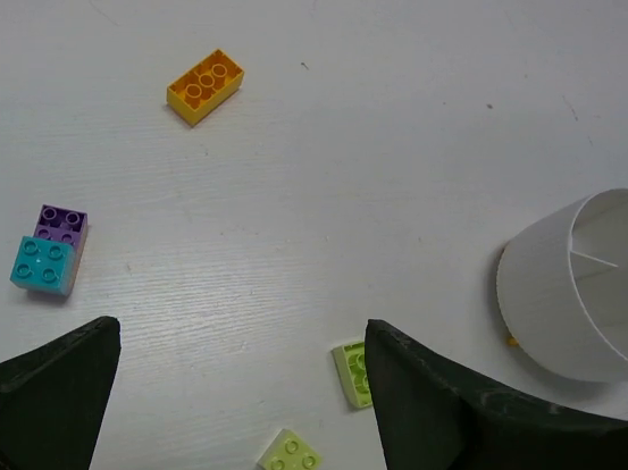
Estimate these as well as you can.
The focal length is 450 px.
The purple brick near 61,221 and the orange brick near 204,85 differ in distance from the gripper's fingertips, and the closer object is the purple brick.
The gripper backs away from the square cyan brick near 44,265 by moving to the right.
If the robot picked up the purple brick near 61,221, it would carry it to the white dish near 566,284 by moving it to the right in the frame.
The way the orange brick near 204,85 must go, vertically in the frame, to land at the white dish near 566,284 is down.
